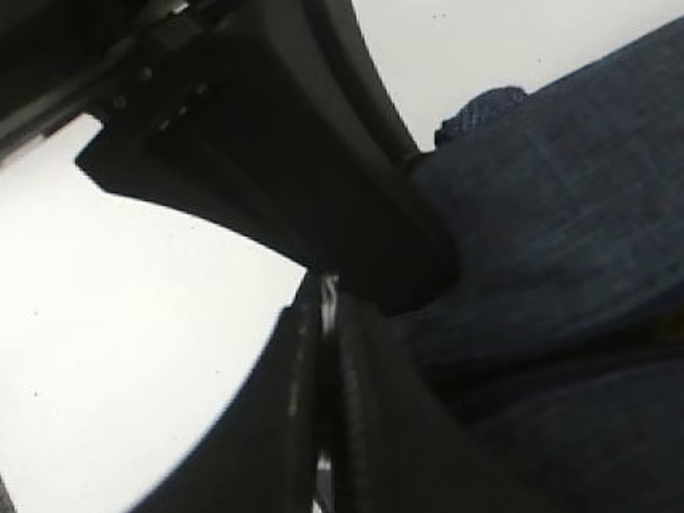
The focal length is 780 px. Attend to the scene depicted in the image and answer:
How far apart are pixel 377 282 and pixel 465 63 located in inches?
12.06

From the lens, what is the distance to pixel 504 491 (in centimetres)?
7.4

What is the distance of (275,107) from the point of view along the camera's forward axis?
152 millimetres

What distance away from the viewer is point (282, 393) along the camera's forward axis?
3.57 inches

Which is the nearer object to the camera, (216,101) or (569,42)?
(216,101)

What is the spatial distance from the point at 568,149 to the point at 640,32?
1.022ft

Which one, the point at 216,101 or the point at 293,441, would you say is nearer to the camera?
the point at 293,441

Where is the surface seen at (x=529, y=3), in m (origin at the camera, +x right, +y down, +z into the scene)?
(0.112, -0.150, 0.457)

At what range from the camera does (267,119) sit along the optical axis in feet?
0.504

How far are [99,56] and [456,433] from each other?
0.090 meters

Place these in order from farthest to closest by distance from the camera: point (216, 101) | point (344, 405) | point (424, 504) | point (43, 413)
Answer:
point (43, 413) > point (216, 101) > point (344, 405) > point (424, 504)

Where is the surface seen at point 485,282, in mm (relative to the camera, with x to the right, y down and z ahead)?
(28, 5, 158)

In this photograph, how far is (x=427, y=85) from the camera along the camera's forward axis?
0.442m

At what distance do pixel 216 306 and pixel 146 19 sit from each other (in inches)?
10.55

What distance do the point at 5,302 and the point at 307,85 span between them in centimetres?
33.1

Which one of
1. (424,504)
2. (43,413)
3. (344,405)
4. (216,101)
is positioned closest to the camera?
(424,504)

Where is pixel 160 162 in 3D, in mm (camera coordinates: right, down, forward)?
(-38, -20, 162)

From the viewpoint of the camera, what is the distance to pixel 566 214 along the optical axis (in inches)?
6.06

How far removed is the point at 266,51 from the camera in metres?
0.144

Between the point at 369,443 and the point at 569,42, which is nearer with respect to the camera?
the point at 369,443

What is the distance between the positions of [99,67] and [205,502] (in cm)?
8.9

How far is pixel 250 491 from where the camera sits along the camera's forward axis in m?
0.073

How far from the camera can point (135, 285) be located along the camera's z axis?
0.413 m
